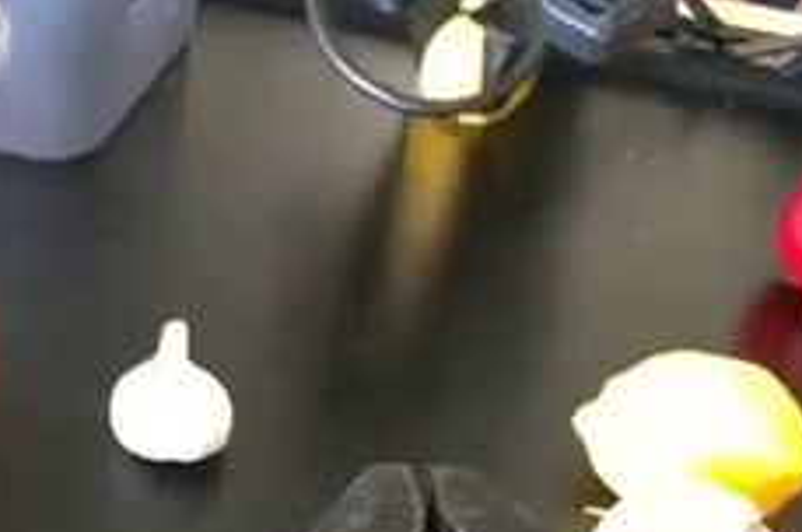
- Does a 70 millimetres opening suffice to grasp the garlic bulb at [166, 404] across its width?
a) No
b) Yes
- b) Yes
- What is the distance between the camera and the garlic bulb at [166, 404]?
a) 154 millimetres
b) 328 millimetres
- b) 328 millimetres
